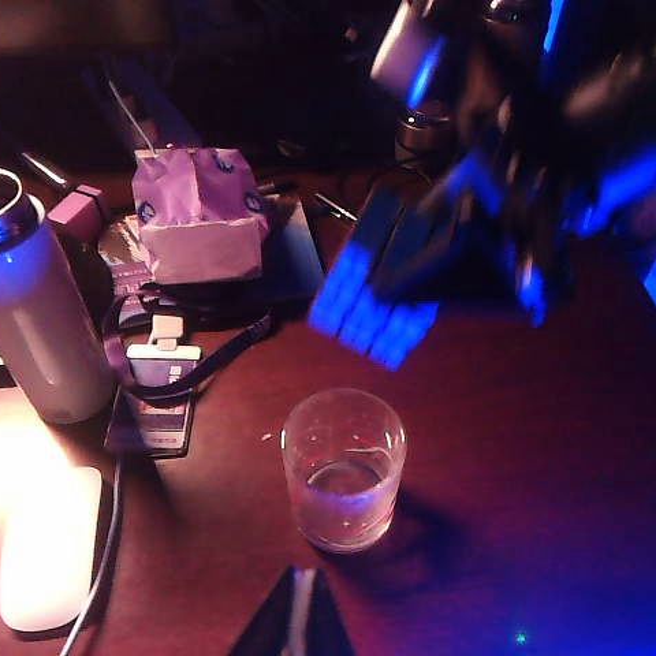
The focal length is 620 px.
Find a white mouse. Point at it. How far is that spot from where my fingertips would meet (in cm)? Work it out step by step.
Where the fingertips would meet: pixel (302, 578), depth ~ 9.5 cm
White mouse: pixel (45, 566), depth ~ 40.8 cm
Forward = object depth - fingertip depth = 40.8 - 9.5 = 31.3 cm
Right of the fingertips ~ -19.8 cm
Down from the fingertips ~ 11.7 cm
Straight-line distance = sqrt(forward**2 + right**2 + down**2) = sqrt(31.3**2 + (-19.8)**2 + 11.7**2) = 38.8 cm
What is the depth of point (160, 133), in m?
0.704
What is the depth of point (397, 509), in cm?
45.6
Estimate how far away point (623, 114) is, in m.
0.251
